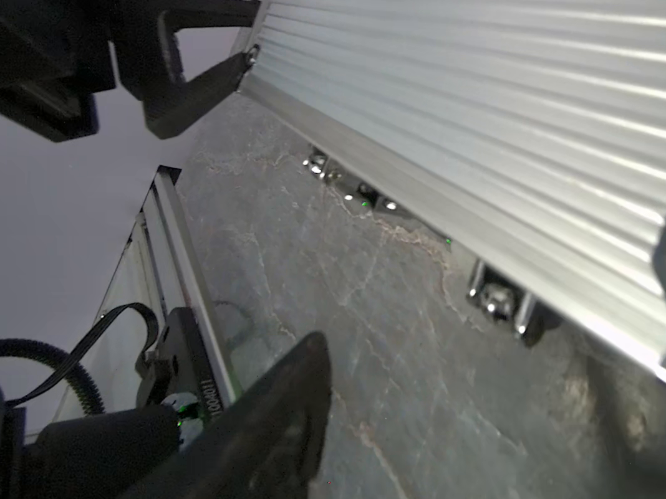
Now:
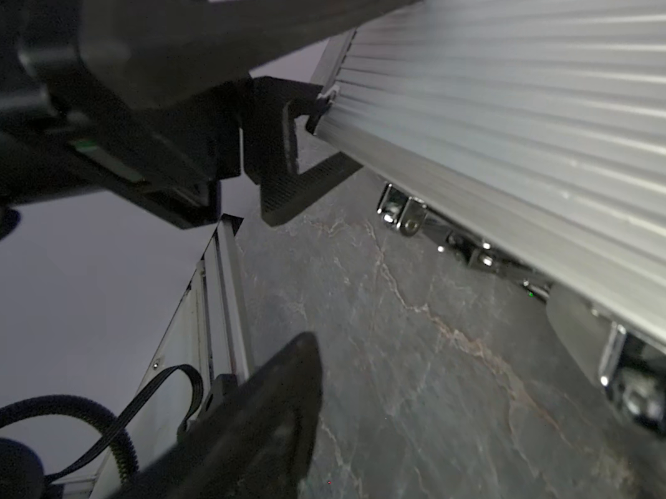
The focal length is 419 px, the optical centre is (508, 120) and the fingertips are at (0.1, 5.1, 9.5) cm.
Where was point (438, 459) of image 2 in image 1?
[385, 328]
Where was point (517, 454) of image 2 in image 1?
[450, 308]
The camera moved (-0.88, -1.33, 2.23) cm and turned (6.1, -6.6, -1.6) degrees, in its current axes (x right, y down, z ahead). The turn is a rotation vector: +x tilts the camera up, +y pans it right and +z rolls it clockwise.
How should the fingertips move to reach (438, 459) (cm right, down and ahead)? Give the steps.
Match in image 1: (385, 328)
Lens distortion: small
With the camera's turn undone = (385, 328) rotated by (-6.1, 6.6, 1.6) degrees = (424, 377)
Shift in y = 377 - 459 = -82 px
Pixels from centre = 377 - 120 = 257 px
Depth = (focal length * move down - pixels from centre * move ahead) / shift = (419 * (-1.33) - 257 * 2.23) / (-82) = (-557.27 - 573.11) / (-82) = -1130.38 / (-82) = 13.8 cm
Right of the camera ≈ -2.3 cm
Down from the camera ≈ 10.4 cm
Offset = (right, down, depth) - fingertips = (-2.3, 10.4, 13.8) - (0.1, 5.1, 9.5) = (-2.4, 5.3, 4.3) cm
Would the fingertips close on that exact spot? no
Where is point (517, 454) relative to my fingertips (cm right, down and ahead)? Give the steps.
Match in image 1: (450, 308)
Lens distortion: small
With the camera's turn undone = (450, 308) rotated by (-6.1, 6.6, 1.6) degrees = (491, 361)
Shift in y = 361 - 454 = -93 px
Pixels from centre = 361 - 120 = 241 px
Depth = (focal length * move down - pixels from centre * move ahead) / shift = (419 * (-1.33) - 241 * 2.23) / (-93) = (-557.27 - 537.43) / (-93) = -1094.7 / (-93) = 11.8 cm
Right of the camera ≈ 0.2 cm
Down from the camera ≈ 8.8 cm
Offset = (right, down, depth) - fingertips = (0.2, 8.8, 11.8) - (0.1, 5.1, 9.5) = (0.1, 3.7, 2.3) cm
Would the fingertips close on that exact spot? no
